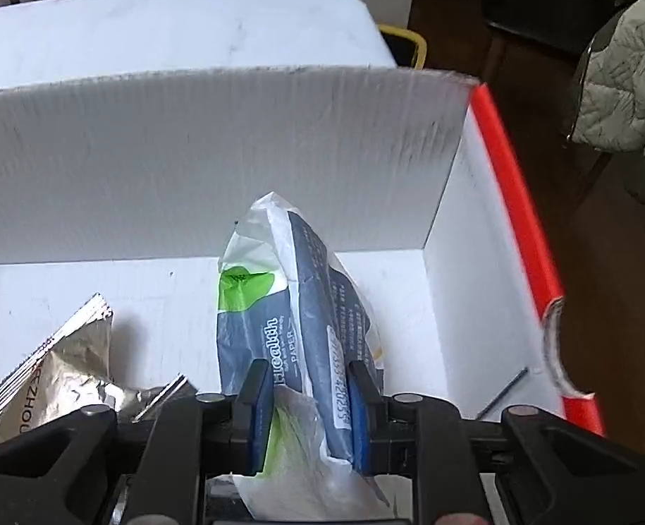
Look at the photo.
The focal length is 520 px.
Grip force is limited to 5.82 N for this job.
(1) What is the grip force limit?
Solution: 5.82 N
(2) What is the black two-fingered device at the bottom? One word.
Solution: Gripper
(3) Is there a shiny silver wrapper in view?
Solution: Yes, at the lower left.
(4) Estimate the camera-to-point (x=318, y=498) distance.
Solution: 12.8cm.
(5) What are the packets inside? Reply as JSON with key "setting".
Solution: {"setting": "open cardboard box"}
